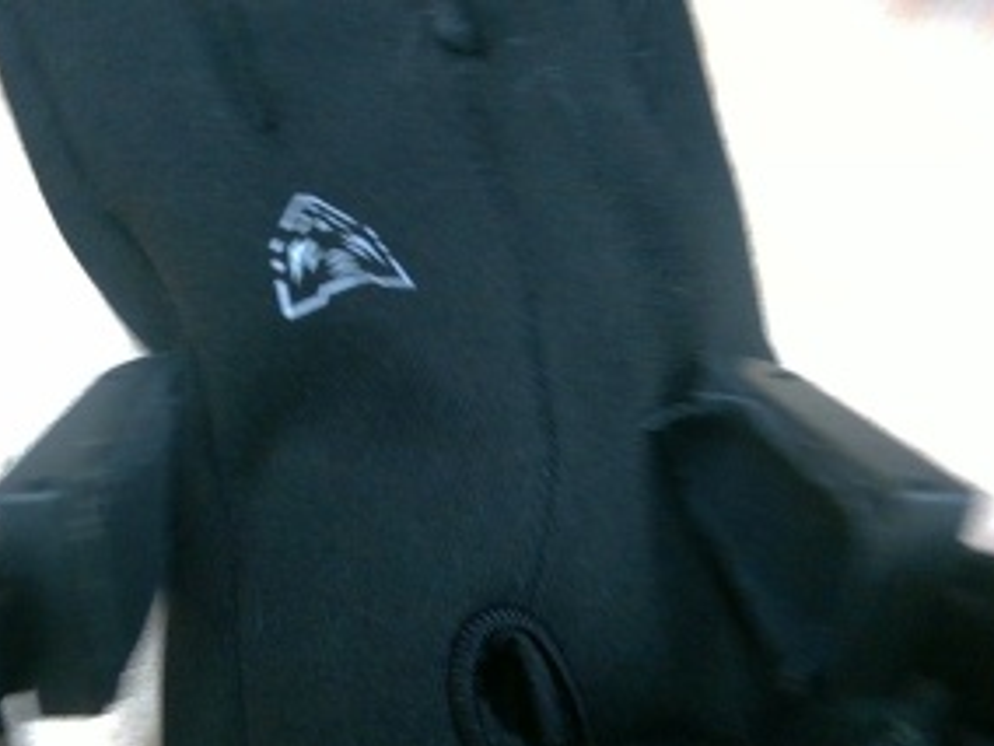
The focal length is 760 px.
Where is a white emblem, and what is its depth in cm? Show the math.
Location: (334, 257)
Endpoints: (270, 264), (375, 236)
Size in pixels = √((375 − 270)² + (264 − 236)²) = 109 px
Physical size ≈ 1.7 cm
Depth = focal length × physical size ÷ size in pixels = 760 × 1.7 ÷ 109 = 11.9 cm
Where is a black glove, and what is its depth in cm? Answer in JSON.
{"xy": [435, 436], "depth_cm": 10.1}
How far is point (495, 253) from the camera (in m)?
0.118
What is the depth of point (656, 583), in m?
0.097
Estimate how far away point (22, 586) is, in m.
0.070
